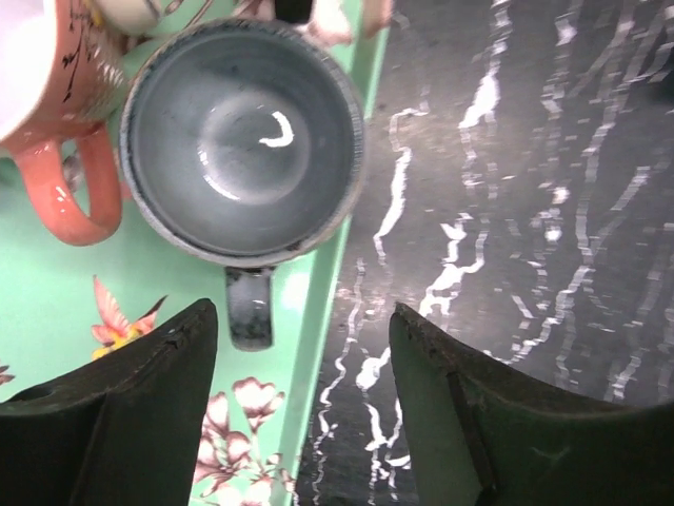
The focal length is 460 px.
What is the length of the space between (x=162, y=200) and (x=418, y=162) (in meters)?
0.143

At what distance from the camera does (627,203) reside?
0.264m

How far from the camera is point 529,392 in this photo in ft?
0.257

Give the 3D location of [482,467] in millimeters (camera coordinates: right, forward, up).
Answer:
(23, 73, -34)

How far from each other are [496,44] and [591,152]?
0.079 meters

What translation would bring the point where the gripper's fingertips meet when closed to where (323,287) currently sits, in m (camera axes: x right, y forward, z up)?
(0.005, 0.091, 0.001)

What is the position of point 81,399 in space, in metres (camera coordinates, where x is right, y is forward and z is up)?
(-0.040, 0.068, -0.023)

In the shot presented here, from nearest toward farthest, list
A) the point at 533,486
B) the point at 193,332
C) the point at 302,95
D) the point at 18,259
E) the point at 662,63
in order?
the point at 533,486, the point at 193,332, the point at 302,95, the point at 18,259, the point at 662,63

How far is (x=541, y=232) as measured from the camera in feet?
0.860

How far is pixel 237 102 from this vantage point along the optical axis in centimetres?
21.9

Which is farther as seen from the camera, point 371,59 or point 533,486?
point 371,59

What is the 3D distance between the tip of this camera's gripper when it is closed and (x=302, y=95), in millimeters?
100

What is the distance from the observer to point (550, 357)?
0.280 meters

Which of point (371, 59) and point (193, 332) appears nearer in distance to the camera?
point (193, 332)

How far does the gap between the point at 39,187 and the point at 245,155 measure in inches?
3.91

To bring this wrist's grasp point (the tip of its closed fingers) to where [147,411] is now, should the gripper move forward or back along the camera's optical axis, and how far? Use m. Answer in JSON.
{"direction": "back", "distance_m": 0.064}

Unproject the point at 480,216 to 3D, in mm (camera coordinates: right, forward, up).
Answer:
(79, 256, 20)

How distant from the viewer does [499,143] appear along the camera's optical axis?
0.816ft

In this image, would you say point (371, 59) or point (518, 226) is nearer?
point (371, 59)

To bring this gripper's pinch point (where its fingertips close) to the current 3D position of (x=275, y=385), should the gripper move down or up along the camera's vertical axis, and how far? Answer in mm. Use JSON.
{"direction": "down", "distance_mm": 57}

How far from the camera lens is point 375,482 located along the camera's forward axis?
28.6 centimetres

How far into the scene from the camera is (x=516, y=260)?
0.867 feet

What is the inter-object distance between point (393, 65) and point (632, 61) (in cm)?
12.7

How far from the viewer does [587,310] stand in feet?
0.904

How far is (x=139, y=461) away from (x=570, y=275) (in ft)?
0.839

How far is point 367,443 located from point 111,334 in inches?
6.46

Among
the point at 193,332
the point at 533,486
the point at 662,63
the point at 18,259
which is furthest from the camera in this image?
the point at 662,63
